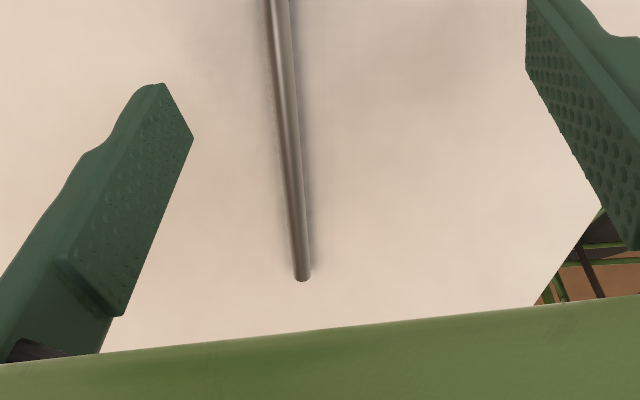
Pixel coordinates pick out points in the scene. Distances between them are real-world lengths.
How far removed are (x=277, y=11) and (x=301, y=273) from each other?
0.144 meters

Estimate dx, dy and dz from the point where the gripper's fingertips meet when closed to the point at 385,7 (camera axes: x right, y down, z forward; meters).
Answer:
(0.018, -0.032, 0.029)

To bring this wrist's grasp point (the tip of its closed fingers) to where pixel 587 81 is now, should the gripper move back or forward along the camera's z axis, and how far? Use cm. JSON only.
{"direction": "back", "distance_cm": 4.9}

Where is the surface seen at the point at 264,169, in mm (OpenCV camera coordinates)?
(-26, -14, 224)

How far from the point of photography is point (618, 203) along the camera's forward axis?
88 millimetres

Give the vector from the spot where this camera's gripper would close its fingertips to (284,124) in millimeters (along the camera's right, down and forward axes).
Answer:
(-20, 6, 53)

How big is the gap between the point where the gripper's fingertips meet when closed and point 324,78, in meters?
0.051

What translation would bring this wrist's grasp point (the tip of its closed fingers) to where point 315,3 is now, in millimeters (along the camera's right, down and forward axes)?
(-7, -34, 29)

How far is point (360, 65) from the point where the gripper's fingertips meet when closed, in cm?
4.8

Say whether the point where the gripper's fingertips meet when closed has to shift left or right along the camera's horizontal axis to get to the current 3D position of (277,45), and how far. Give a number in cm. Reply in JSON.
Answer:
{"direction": "left", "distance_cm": 2.1}

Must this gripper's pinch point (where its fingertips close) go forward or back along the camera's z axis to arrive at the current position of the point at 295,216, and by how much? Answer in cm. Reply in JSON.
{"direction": "forward", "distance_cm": 8.9}

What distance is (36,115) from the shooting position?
20.8cm

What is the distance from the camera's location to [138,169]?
0.407ft

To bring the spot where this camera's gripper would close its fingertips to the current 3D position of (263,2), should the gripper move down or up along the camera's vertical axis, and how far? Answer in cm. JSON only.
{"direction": "up", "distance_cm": 3.0}

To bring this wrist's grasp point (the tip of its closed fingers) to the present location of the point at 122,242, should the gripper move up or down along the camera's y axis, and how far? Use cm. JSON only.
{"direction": "down", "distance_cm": 4.7}

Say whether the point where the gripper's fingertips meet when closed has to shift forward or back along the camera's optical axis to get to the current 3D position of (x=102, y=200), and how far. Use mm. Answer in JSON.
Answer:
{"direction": "back", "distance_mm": 33}

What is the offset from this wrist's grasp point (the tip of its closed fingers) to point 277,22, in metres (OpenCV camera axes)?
(-0.021, -0.025, 0.024)

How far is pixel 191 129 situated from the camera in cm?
21.0
